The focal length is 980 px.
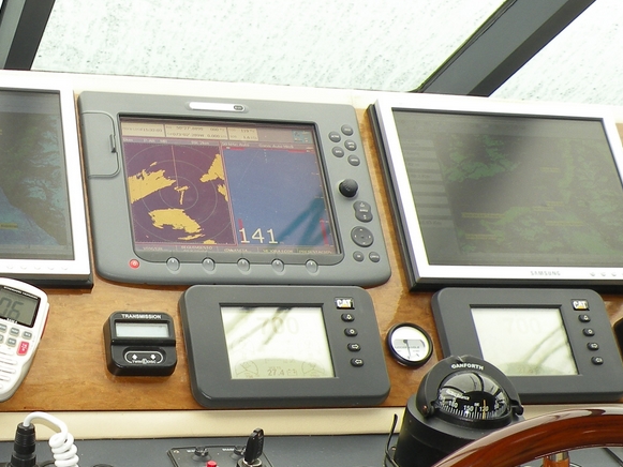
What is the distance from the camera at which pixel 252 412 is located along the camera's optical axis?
1.46 metres

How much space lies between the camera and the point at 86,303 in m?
1.47

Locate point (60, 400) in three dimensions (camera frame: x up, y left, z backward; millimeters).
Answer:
(-239, 359, -1369)

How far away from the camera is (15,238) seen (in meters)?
1.46

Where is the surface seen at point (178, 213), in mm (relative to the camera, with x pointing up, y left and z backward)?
(32, 217, -1601)

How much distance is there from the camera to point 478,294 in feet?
5.59

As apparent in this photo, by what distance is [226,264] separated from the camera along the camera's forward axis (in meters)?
1.58

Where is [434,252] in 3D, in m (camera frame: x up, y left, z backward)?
(-0.03, -0.20, -1.72)

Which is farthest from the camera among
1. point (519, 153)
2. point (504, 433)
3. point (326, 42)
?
point (326, 42)

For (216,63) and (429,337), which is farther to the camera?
(216,63)

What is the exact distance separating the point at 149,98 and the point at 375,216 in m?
0.44

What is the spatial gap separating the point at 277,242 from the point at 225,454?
1.42 feet

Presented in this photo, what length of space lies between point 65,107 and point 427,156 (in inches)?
25.6

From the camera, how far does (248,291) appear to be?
155 cm

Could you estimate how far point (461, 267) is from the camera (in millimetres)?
1716

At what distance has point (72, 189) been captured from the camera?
154cm

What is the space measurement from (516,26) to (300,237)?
1877 millimetres

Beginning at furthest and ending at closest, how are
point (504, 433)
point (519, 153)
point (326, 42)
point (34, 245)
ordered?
point (326, 42) → point (519, 153) → point (34, 245) → point (504, 433)

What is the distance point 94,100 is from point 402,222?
0.56m

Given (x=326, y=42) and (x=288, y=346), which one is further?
(x=326, y=42)

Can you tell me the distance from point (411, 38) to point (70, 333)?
2.36 m

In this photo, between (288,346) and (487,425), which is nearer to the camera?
(487,425)

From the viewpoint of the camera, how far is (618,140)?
201cm
